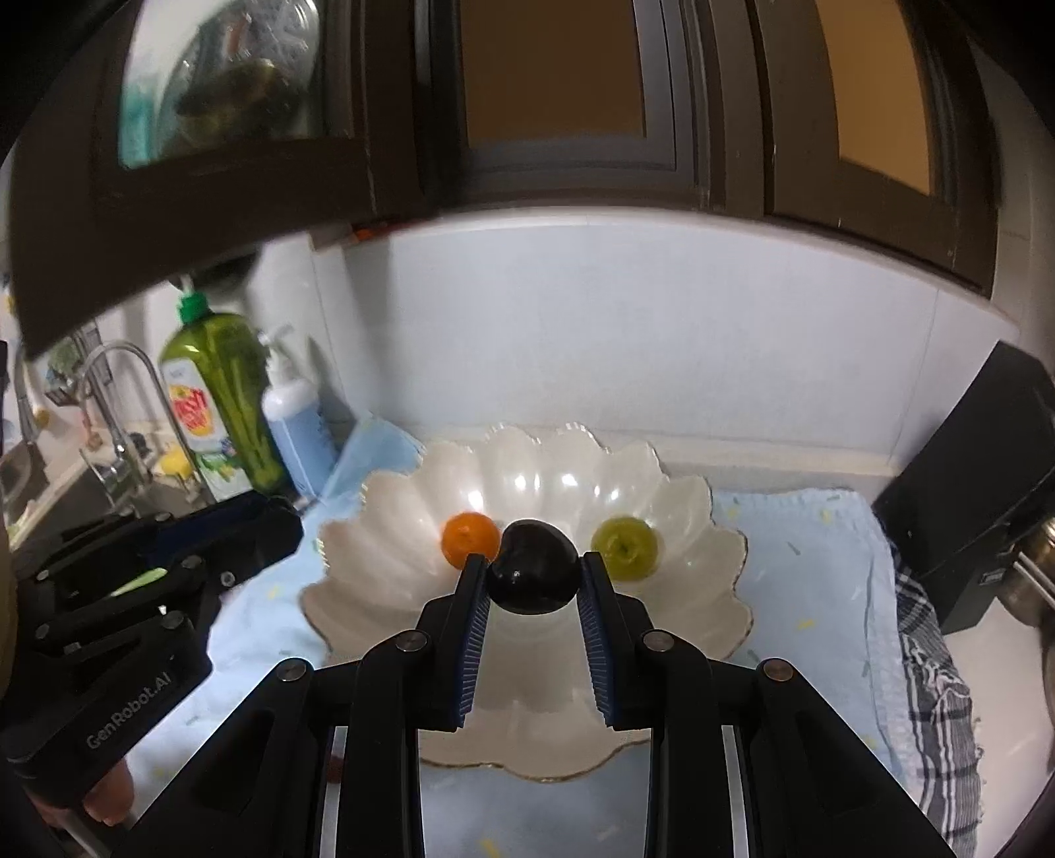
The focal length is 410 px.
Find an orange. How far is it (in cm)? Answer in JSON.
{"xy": [467, 531], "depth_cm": 29.2}
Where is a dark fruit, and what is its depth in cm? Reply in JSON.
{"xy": [533, 576], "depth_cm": 10.7}
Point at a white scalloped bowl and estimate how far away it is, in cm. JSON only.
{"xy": [533, 722], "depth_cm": 19.4}
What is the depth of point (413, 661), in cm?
7.1
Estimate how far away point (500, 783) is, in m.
0.174
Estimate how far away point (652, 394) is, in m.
0.337
